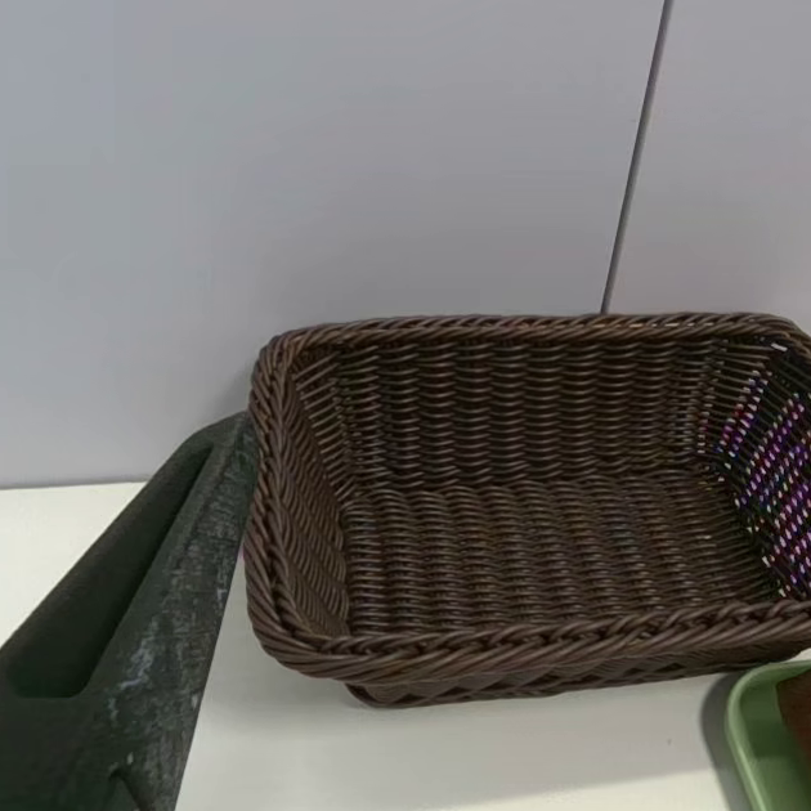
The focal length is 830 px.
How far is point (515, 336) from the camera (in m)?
0.43
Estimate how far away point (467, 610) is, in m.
0.42
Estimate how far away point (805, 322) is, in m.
0.48
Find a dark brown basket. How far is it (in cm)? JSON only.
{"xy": [568, 510], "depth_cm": 47.8}
